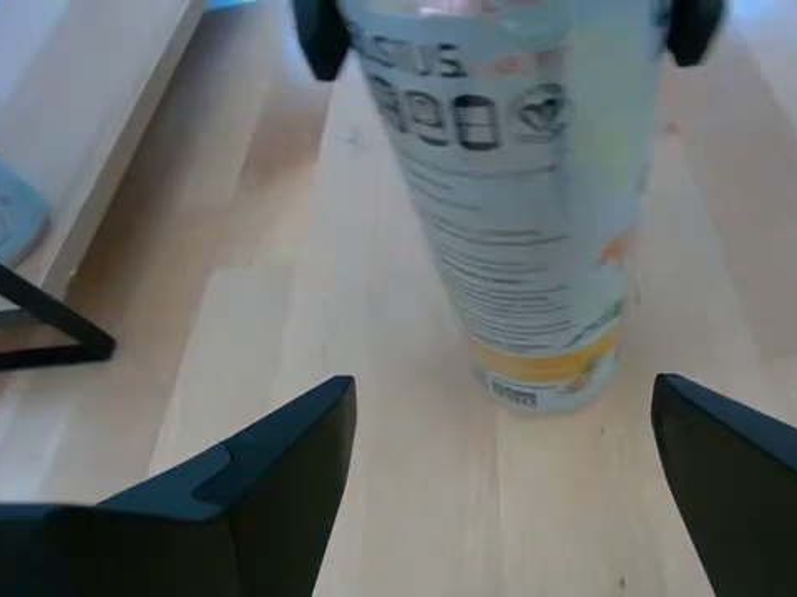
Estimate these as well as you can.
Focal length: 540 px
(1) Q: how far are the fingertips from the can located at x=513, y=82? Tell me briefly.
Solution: The can located at x=513, y=82 lies roughly 60 mm from the fingertips.
